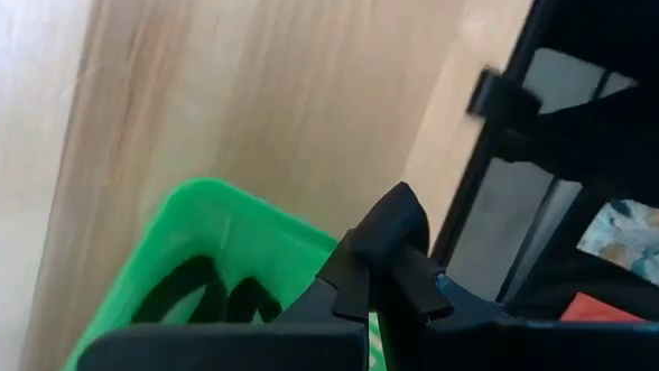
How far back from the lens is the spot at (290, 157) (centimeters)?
I'd estimate 15.7 cm.
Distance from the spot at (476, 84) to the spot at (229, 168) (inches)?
Estimated: 5.5 in.
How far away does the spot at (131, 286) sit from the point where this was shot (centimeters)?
Estimated at 13.9 cm.
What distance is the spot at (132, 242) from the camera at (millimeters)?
It's about 136 mm away.
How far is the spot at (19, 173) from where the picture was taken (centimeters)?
Close to 11.3 cm.
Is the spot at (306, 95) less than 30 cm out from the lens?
yes
